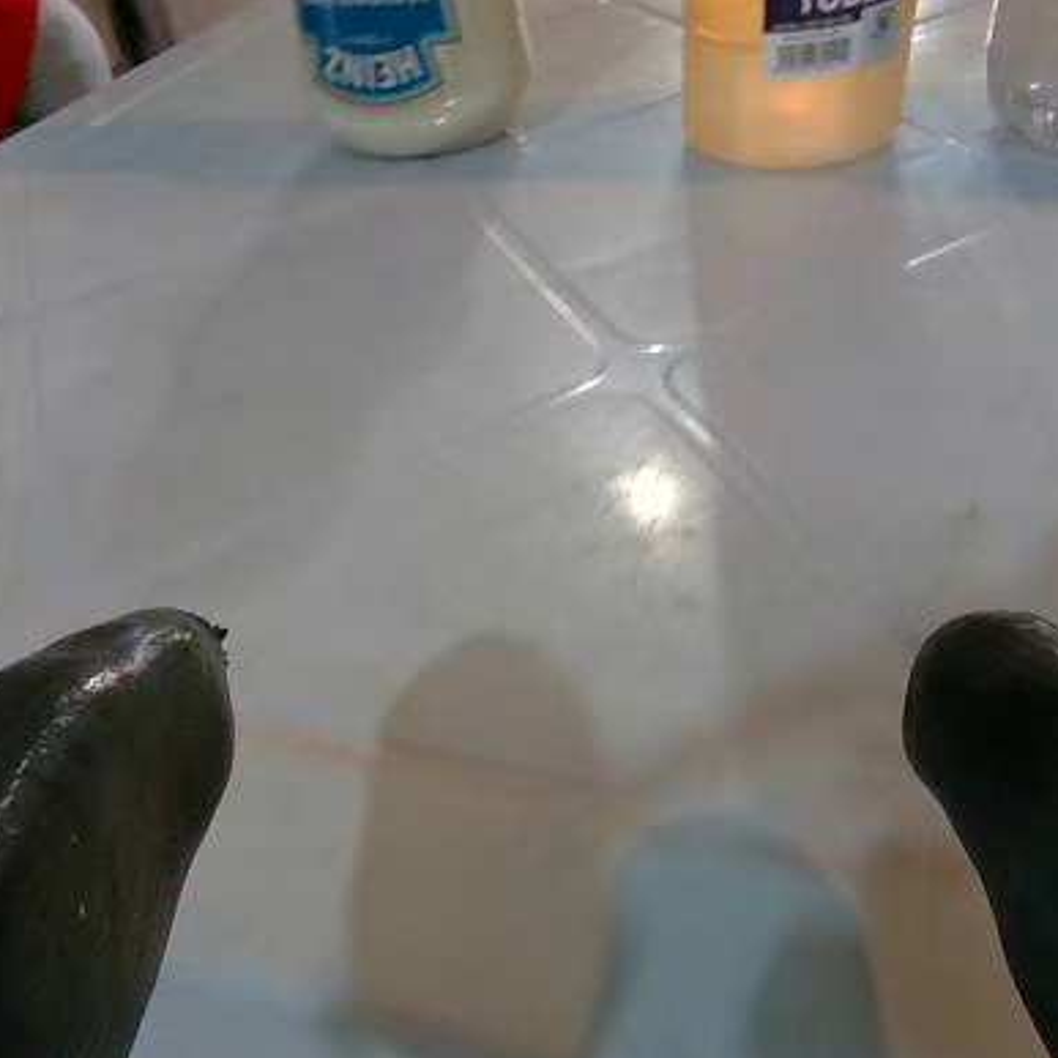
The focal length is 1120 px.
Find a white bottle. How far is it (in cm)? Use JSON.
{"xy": [411, 45], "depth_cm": 27.4}
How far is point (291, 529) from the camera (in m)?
0.178
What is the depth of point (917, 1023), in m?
0.109
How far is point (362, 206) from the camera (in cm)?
27.3
